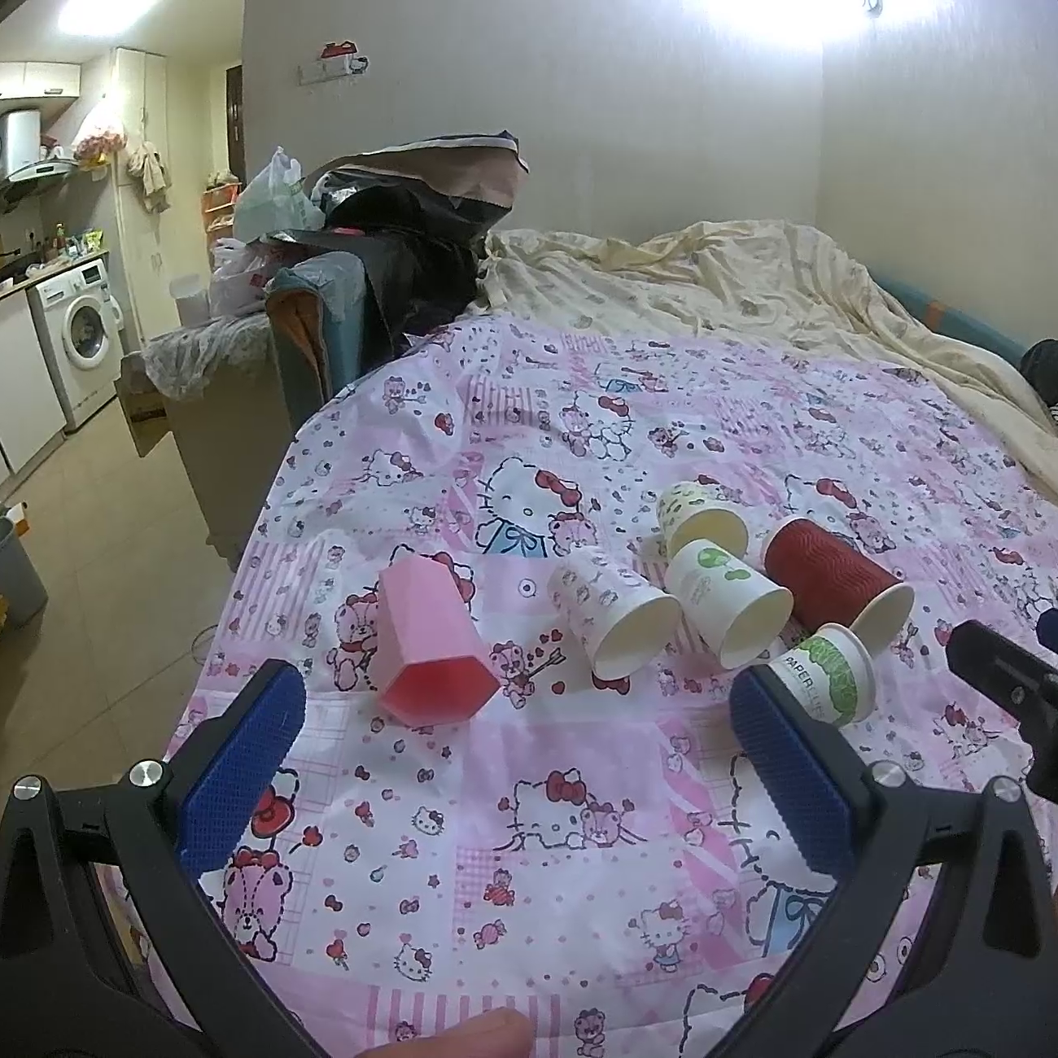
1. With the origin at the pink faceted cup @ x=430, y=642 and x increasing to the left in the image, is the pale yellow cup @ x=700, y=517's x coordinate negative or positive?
negative
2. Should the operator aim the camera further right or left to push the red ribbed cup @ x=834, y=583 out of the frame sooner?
left
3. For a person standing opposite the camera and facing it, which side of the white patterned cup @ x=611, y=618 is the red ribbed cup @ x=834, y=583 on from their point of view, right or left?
left
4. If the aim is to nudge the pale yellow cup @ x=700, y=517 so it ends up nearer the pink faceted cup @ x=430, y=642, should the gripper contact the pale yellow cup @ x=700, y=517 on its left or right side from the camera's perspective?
right
